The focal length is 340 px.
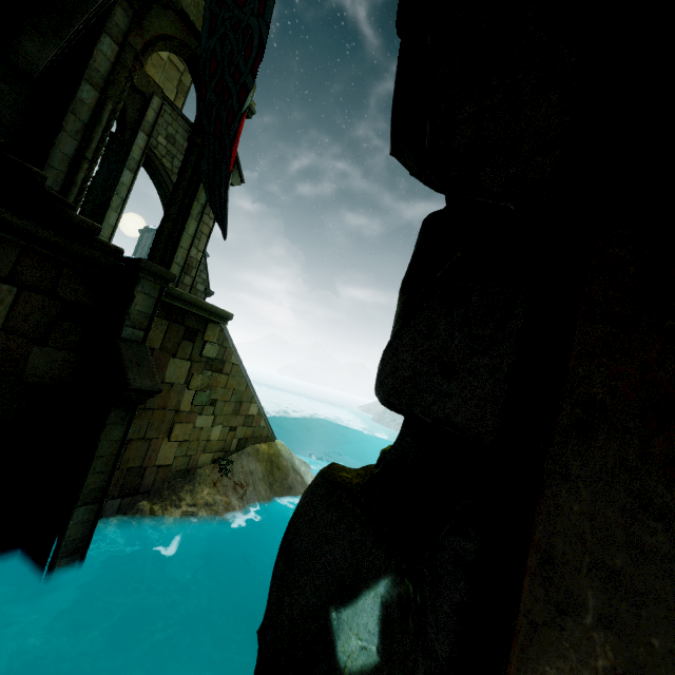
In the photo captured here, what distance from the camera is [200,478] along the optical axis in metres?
9.18

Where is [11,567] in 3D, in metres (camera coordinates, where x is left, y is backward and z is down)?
(5.32, -5.50, 3.75)

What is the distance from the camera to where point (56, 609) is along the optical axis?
5145 millimetres

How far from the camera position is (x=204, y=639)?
5543 millimetres

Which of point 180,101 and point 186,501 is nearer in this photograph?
point 186,501

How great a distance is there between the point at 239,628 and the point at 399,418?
47.3 metres

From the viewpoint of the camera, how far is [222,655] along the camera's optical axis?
5375mm

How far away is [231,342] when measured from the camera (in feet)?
31.8

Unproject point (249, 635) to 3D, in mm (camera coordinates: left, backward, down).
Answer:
(1542, -5910, 5218)

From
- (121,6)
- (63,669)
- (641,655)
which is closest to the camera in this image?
(641,655)

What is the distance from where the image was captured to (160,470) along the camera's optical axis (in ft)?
26.8

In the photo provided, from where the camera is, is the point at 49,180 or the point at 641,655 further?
the point at 49,180

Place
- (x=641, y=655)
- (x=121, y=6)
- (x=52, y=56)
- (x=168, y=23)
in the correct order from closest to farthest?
(x=641, y=655), (x=52, y=56), (x=121, y=6), (x=168, y=23)

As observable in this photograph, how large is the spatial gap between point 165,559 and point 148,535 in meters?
0.71

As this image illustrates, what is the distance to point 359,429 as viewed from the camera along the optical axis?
55.7 m

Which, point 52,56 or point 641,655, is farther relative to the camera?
point 52,56

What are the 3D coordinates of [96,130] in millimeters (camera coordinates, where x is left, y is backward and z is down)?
(5344, -7484, -4596)

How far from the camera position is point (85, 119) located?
23.8ft

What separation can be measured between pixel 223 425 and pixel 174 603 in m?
4.50

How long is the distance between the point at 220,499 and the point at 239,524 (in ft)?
2.79

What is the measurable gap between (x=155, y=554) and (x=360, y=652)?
702 cm

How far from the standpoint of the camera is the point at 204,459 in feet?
31.0

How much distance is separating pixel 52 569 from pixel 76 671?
1.55 meters
